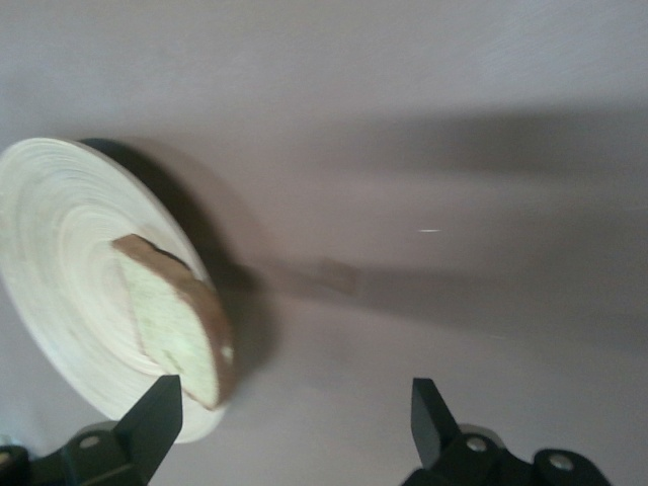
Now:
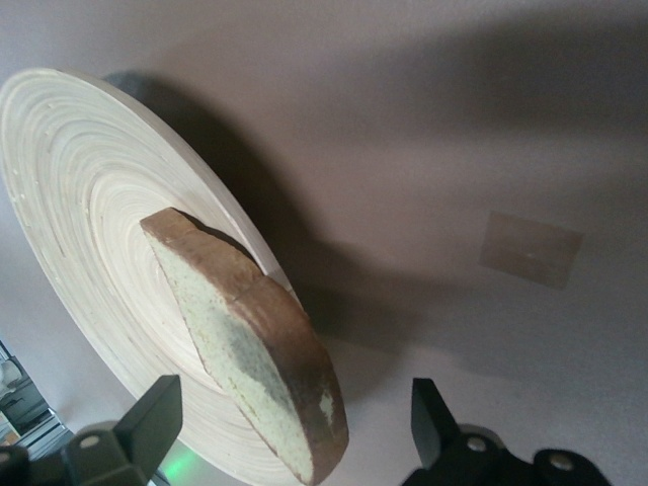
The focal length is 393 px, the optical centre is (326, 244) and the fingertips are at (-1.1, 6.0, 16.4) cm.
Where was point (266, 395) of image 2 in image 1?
[193, 352]
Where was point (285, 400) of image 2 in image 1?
[205, 350]
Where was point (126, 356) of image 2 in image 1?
[65, 347]
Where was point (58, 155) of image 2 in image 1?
[44, 187]
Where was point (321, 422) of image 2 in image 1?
[225, 363]
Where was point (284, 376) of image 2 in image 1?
[207, 334]
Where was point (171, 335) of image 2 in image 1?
[111, 328]
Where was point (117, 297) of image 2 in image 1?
[68, 296]
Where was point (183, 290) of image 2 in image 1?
[139, 289]
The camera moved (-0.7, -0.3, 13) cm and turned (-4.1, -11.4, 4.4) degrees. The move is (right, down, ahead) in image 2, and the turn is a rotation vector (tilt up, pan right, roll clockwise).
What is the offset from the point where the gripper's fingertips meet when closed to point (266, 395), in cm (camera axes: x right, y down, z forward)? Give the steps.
In image 1: (193, 352)
Lens distortion: small
Without the rotation = (193, 352) rotated by (4.1, 11.4, -4.4) degrees = (284, 325)
Shift in y = 325 - 395 = -70 px
Pixels from centre = 325 - 244 = 81 px
Depth = (focal length · move down - pixels from centre · move ahead) / shift = (393 · (-0.3) - 81 · 13) / (-70) = (-117.9 - 1053) / (-70) = -1170.9 / (-70) = 16.7 cm
Right of the camera = (x - centre x) · depth / focal length = (266 - 326) · 16.7 / 393 = -2.5 cm
Down from the camera = (y - centre y) · depth / focal length = (395 - 244) · 16.7 / 393 = 6.4 cm
From the fingertips = (right, down, depth) - fingertips = (-2.5, 6.4, 16.7) - (-1.1, 6.0, 16.4) = (-1.4, 0.4, 0.3) cm
Would the fingertips close on that exact spot? yes
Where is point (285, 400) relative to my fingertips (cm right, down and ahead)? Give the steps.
In image 1: (205, 350)
Lens distortion: small
Without the rotation = (205, 350) rotated by (4.1, 11.4, -4.4) degrees = (295, 322)
Shift in y = 322 - 400 = -78 px
Pixels from centre = 322 - 244 = 78 px
Depth = (focal length · move down - pixels from centre · move ahead) / shift = (393 · (-0.3) - 78 · 13) / (-78) = (-117.9 - 1014) / (-78) = -1131.9 / (-78) = 14.5 cm
Right of the camera = (x - centre x) · depth / focal length = (285 - 326) · 14.5 / 393 = -1.5 cm
Down from the camera = (y - centre y) · depth / focal length = (400 - 244) · 14.5 / 393 = 5.8 cm
From the fingertips = (right, down, depth) - fingertips = (-1.5, 5.8, 14.5) - (-1.1, 6.0, 16.4) = (-0.4, -0.2, -1.9) cm
Would the fingertips close on that exact spot? yes
